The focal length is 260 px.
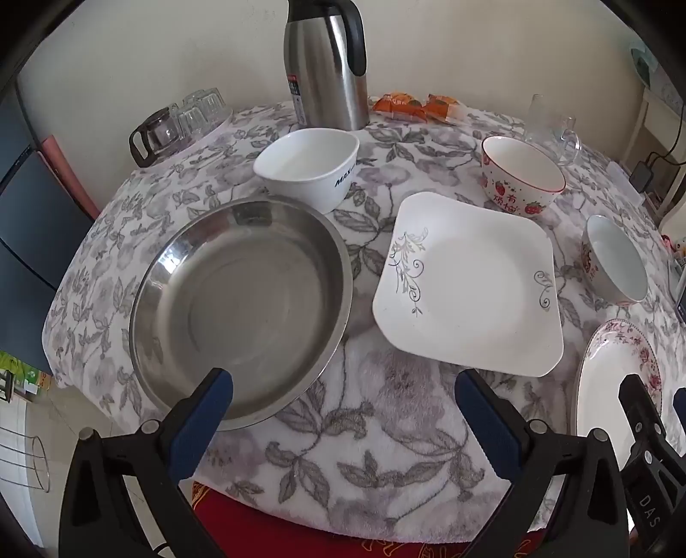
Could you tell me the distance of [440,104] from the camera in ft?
1.13

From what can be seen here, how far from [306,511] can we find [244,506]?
5.3 centimetres

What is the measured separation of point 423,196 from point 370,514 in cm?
28.7

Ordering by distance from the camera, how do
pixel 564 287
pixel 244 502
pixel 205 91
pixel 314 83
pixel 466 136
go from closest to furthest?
pixel 244 502, pixel 564 287, pixel 314 83, pixel 466 136, pixel 205 91

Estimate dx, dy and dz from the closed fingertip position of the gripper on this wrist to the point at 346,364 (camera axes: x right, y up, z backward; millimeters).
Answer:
(4, -20, -74)

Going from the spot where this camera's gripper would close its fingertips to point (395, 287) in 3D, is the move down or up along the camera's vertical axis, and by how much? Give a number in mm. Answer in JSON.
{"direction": "up", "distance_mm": 41}

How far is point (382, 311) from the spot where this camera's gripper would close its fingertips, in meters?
0.07

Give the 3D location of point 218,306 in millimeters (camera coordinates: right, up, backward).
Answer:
(-124, -11, -244)

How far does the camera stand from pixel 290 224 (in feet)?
0.88

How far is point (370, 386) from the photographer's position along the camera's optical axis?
0.19 metres

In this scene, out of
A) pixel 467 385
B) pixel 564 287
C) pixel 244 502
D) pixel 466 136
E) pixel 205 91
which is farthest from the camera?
pixel 205 91

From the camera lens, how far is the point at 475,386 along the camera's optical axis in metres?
0.08

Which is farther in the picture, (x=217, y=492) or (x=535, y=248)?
(x=535, y=248)

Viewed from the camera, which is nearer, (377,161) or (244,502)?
(244,502)

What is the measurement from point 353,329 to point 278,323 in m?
0.07

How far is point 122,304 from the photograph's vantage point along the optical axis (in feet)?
0.86

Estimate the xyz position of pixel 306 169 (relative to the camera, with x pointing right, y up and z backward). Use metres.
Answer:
(-0.047, 0.166, -0.318)

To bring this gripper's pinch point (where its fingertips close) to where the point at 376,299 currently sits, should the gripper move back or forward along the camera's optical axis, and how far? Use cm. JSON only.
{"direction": "forward", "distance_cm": 6.7}

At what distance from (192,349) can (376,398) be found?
0.18 metres

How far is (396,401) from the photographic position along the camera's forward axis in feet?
0.61

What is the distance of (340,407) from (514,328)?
0.16m

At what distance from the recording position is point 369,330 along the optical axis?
21.5 cm

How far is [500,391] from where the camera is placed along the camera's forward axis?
6.89 inches

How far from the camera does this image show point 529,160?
9.86 inches

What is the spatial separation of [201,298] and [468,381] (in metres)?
0.26

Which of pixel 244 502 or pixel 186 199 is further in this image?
pixel 186 199

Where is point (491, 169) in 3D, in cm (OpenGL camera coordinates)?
(16.4, 13.8, -23.2)
